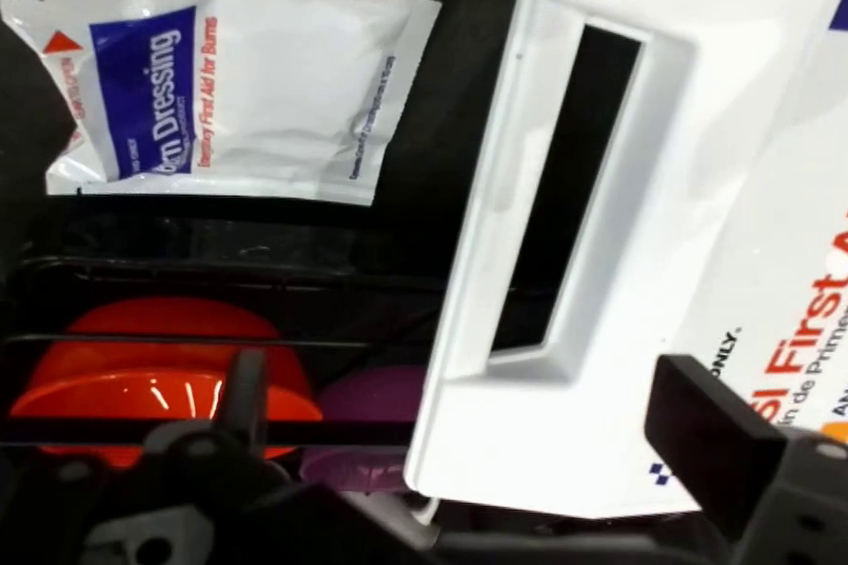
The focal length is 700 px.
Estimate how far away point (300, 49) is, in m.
0.246
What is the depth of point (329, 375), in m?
0.383
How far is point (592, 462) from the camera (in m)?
0.245
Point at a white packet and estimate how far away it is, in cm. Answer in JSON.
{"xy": [236, 75], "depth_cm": 25.5}
